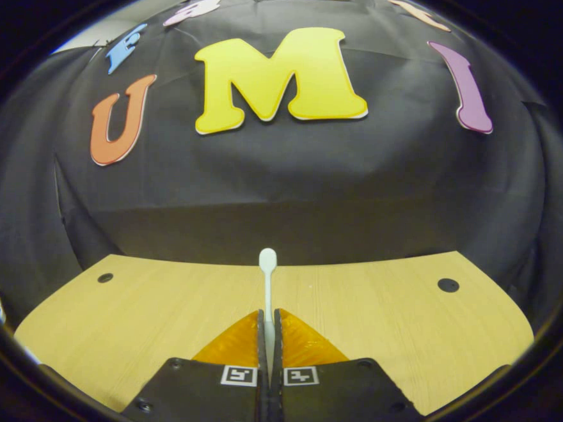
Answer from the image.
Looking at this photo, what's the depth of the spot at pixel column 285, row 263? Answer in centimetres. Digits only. 45.4
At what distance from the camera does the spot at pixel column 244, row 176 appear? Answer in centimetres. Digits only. 40.6
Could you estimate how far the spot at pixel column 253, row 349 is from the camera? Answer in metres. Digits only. 0.085
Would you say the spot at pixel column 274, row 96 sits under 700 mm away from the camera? yes
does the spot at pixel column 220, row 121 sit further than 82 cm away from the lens no
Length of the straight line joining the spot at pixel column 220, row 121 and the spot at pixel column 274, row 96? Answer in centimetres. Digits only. 12.1
